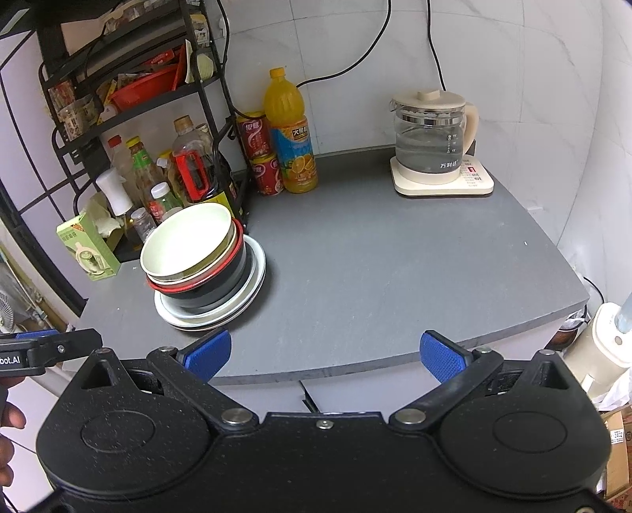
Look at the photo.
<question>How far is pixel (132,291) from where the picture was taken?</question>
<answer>0.525 meters, roughly.</answer>
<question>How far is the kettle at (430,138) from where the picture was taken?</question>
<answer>0.492 meters, roughly.</answer>
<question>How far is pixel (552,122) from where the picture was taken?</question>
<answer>0.601 meters, roughly.</answer>
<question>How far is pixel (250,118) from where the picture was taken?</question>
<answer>0.550 meters, roughly.</answer>
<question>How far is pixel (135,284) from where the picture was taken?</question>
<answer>0.536 meters, roughly.</answer>
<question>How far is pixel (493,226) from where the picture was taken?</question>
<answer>0.493 meters, roughly.</answer>
